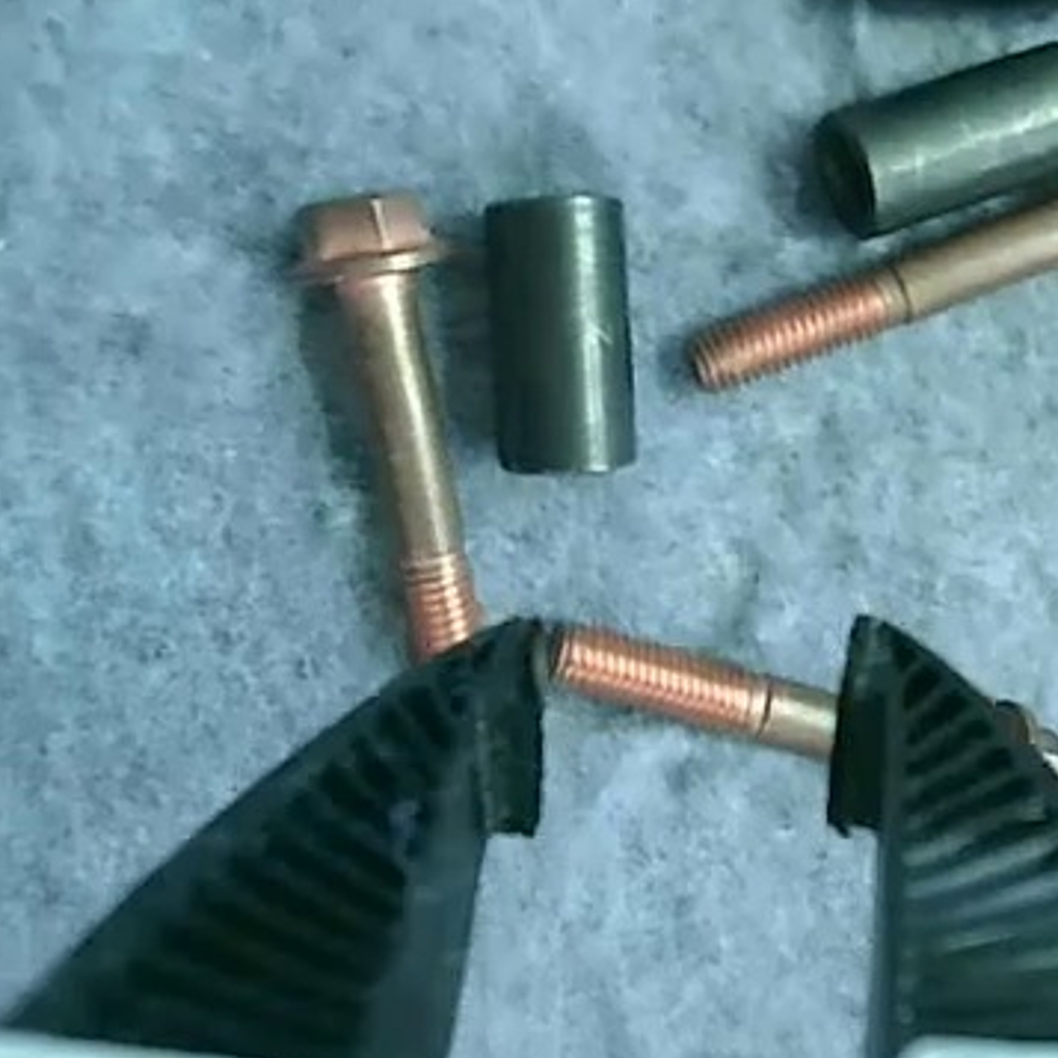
Checking: how far is the copper bolt from my camera right now? No need to be exact.
Answer:
7 inches
Quick one: depth of the dark sleeve? No need to be exact.
Answer:
6 inches
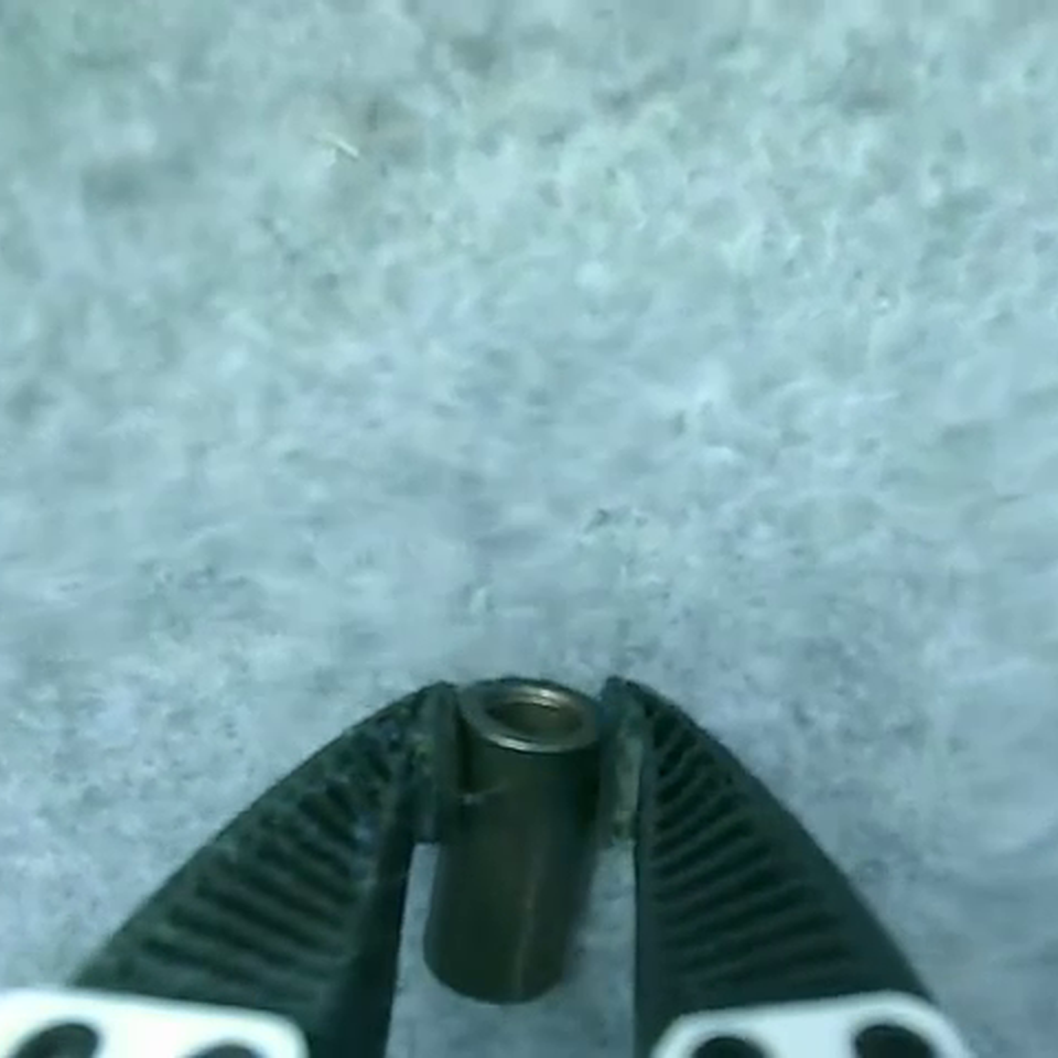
Checking: how far is the sleeve from my camera right now? No need to be exact.
Answer:
4 inches
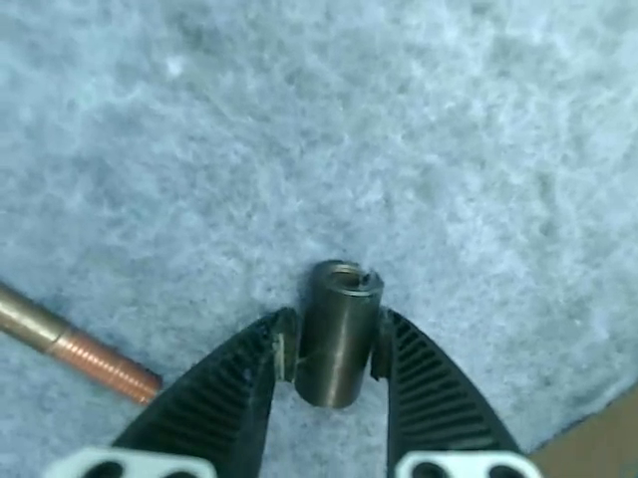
Checking: how far is the dark metal sleeve from my camera right now? No need to be exact.
Answer:
4 inches
